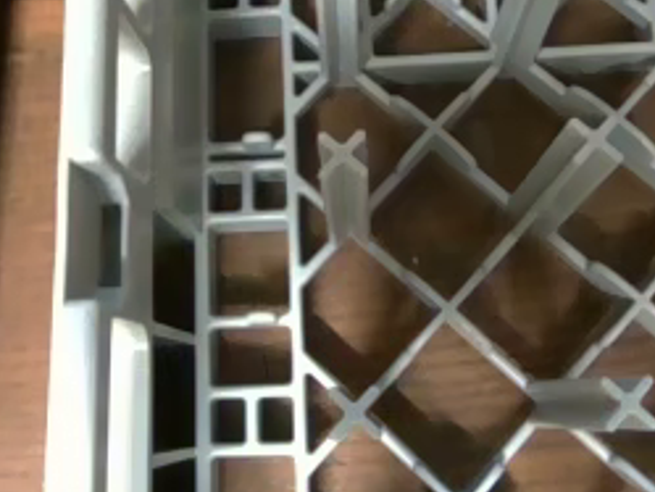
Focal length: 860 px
Length of the straight line joining the surface at [480, 435] and the surface at [306, 151]?
1: 17.2 cm
2: 10.0 cm
2

Length of the straight line joining the surface at [406, 411] and the surface at [422, 22]?
1: 12.3 cm
2: 127.2 cm
3: 58.4 cm
4: 26.8 cm
1

Length of the straight line joining the surface at [224, 193] and the surface at [353, 117]?
1: 3.4 cm
2: 2.4 cm
3: 4.8 cm
4: 1.7 cm
3

Depth reading at the surface at [224, 193]?
1: 98.1 cm
2: 13.7 cm
3: 50.9 cm
4: 26.4 cm
4

what is distance of the surface at [422, 22] to the camera
1: 12.7 cm
2: 59.4 cm
3: 27.4 cm
3

So how far away from us is the surface at [406, 411] in this picture?
1: 101.6 cm
2: 26.1 cm
3: 51.5 cm
2

